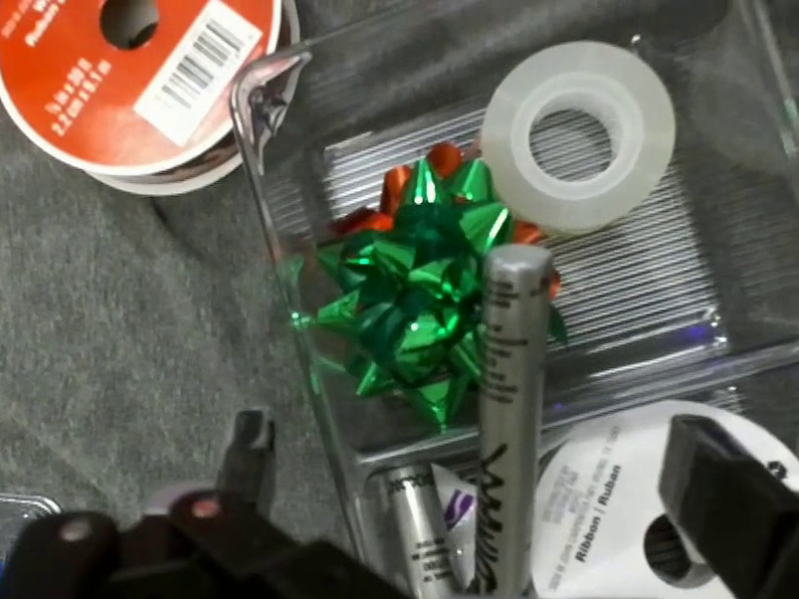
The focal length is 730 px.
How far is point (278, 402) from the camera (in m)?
0.26
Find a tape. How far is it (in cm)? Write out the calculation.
Pixel: (589, 78)
Edges: (537, 52), (619, 217)
Apparent span = sqrt((619 - 537)**2 + (217 - 52)**2) = 184 px
True span ~ 5.5 cm
Distance = focal length * true span / apparent span = 730 * 5.5 / 184 = 21.8 cm
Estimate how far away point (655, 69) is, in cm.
22.6
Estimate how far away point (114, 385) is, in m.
0.27
